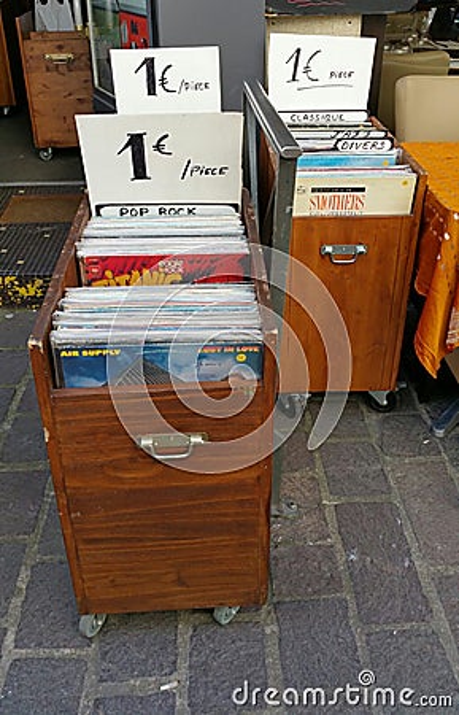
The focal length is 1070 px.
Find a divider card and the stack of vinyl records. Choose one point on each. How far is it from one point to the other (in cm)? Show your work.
Divider card: pixel (161, 159), depth ≈ 187.1 cm
Stack of vinyl records: pixel (156, 334), depth ≈ 161.4 cm
Offset in the image plane ≈ 31.1 cm
Depth offset = 187.1 - 161.4 = 25.7 cm
Distance = sqrt(offset in the image plane^2 + depth offset^2) = sqrt(31.1^2 + 25.7^2) = 40.3 cm
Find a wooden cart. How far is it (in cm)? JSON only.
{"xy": [153, 498], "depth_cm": 169.1}
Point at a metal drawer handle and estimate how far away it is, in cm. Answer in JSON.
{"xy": [170, 444], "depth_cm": 163.3}
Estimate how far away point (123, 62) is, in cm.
198.5
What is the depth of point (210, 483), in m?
1.686
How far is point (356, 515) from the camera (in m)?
2.134
